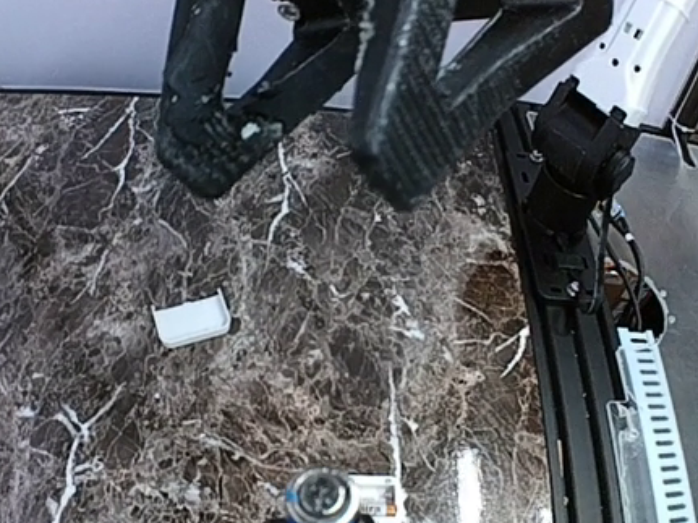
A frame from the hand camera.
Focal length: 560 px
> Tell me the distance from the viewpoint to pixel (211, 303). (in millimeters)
421
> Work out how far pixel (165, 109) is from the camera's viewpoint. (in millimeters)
83
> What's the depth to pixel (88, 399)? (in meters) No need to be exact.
0.36
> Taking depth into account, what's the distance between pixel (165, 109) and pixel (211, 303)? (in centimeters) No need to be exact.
35
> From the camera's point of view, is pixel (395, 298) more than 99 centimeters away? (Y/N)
N.
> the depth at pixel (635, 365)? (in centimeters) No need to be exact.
43
